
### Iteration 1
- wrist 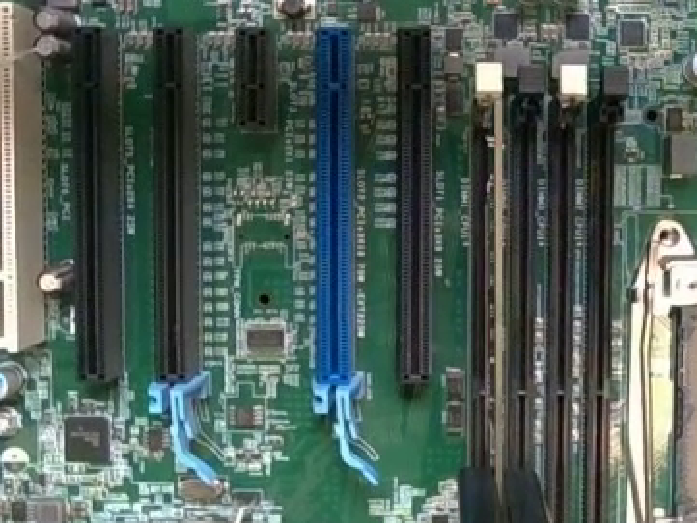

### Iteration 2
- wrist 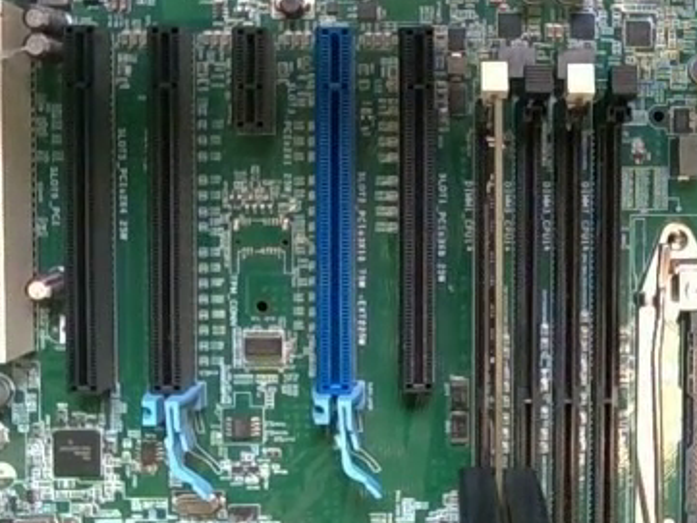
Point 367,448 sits 20 cm from the camera.
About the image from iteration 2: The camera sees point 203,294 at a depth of 20 cm.
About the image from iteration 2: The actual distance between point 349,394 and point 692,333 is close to 9 cm.
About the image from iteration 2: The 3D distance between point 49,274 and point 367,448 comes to 9 cm.
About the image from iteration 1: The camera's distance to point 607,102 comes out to 18 cm.
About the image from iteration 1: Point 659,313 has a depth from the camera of 20 cm.
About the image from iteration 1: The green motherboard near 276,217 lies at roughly 21 cm from the camera.
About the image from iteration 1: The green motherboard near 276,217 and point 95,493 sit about 9 cm from each other.
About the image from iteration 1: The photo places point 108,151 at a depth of 20 cm.
